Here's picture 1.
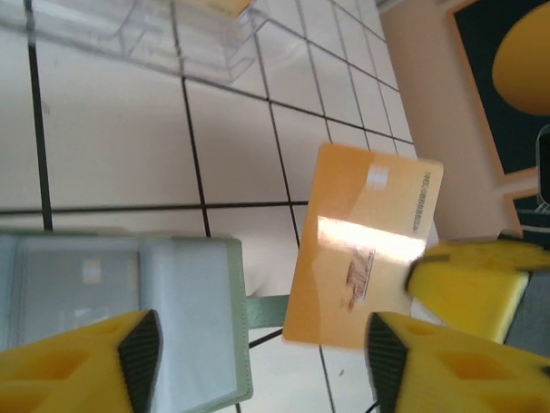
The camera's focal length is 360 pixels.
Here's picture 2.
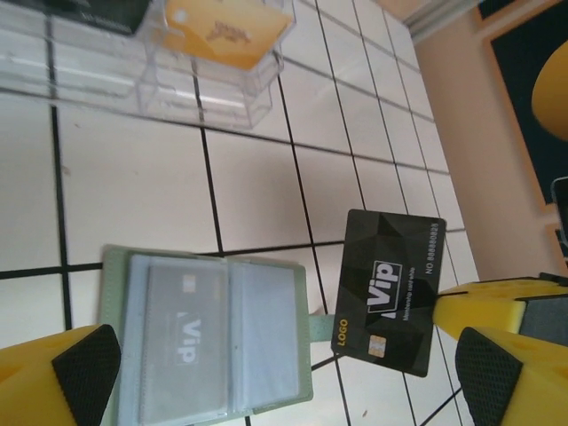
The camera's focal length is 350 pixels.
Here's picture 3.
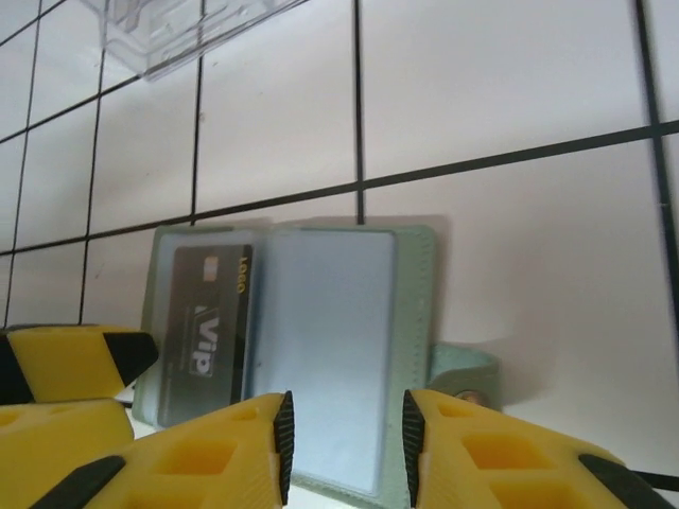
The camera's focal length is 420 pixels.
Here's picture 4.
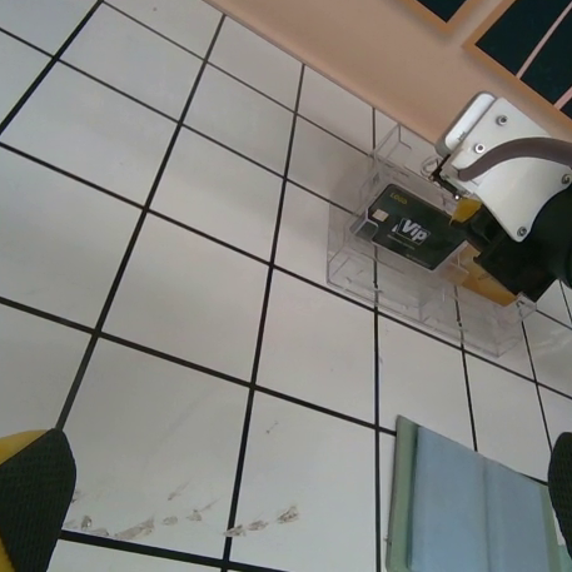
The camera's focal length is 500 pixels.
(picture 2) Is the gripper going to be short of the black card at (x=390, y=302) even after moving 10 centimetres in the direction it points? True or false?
false
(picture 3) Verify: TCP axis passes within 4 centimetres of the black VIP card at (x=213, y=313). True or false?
false
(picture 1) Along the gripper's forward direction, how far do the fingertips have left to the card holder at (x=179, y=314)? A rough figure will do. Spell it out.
nine centimetres
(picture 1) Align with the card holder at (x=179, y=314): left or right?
left
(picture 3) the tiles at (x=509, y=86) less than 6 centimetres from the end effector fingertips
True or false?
false
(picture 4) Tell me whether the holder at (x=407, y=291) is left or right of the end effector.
right
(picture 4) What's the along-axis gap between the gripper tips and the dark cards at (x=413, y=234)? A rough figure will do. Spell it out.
thirty-one centimetres
